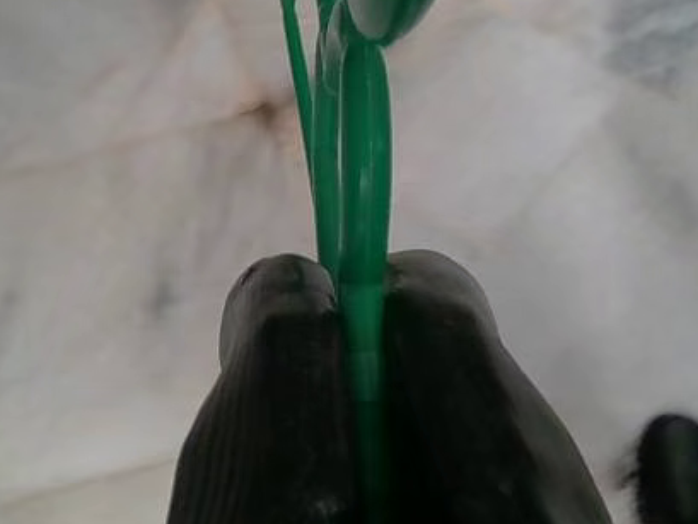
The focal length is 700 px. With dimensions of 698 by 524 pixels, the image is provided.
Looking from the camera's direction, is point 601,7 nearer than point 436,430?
No

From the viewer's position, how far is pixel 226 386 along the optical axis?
0.069 metres

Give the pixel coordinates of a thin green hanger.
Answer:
(349, 152)

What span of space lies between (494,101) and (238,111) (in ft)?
0.846

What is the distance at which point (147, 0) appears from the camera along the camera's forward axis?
0.729 meters

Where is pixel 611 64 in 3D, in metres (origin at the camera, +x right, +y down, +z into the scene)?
(0.262, -0.199, 0.702)

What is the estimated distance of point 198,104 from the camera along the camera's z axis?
2.287 ft

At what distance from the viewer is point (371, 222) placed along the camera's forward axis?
8.2 centimetres

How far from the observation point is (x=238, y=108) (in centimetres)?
69.4

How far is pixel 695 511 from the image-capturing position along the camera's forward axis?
24.42 inches

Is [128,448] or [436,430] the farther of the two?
[128,448]

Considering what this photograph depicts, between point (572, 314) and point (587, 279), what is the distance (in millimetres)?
38

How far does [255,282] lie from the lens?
0.082 metres

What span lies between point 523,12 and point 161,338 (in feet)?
1.611

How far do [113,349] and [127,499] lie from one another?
5.77 inches

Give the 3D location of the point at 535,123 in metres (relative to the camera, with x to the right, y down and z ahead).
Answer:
(0.184, -0.138, 0.696)

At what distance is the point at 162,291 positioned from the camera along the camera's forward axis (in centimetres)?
68.2
